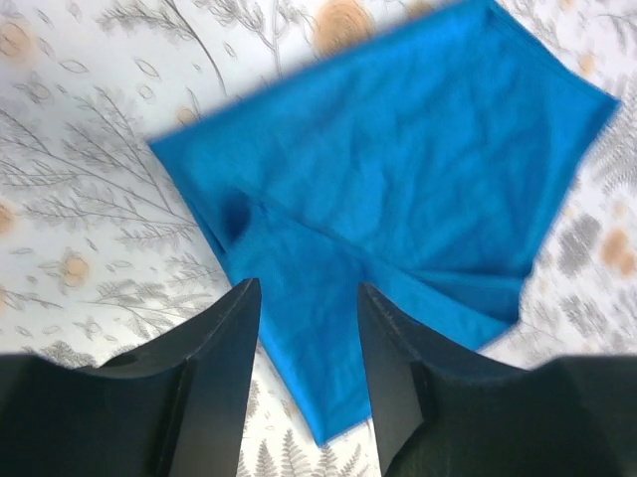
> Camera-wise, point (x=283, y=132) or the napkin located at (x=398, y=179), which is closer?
Point (x=283, y=132).
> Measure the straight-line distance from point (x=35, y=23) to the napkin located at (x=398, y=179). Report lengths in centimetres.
21.2 cm.
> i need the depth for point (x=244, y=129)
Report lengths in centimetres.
21.6 cm.
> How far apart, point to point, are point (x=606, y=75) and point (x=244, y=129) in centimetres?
31.1 cm.
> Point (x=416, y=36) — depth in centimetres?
24.1 cm.
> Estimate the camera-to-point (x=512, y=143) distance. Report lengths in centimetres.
29.7 cm.
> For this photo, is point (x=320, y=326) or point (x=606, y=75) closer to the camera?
Point (x=320, y=326).
